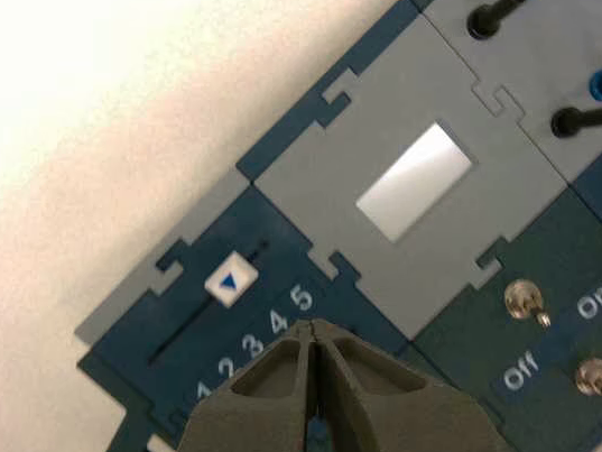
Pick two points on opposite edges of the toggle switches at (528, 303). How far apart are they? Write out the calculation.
Physical size ≈ 1.6 cm
Edges: (508, 311), (543, 299)
Apparent size = √((543 − 508)² + (311 − 299)²) = 37 px
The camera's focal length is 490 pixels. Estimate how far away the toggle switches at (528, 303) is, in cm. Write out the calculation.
Depth = focal length × physical size ÷ apparent size = 490 × 1.6 ÷ 37 = 21.2 cm
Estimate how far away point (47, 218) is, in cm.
28.2
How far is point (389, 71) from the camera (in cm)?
20.1
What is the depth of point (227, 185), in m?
0.203
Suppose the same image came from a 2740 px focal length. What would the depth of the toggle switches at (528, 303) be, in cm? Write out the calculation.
Depth = focal length × physical size ÷ apparent size = 2740 × 1.6 ÷ 37 = 118.5 cm
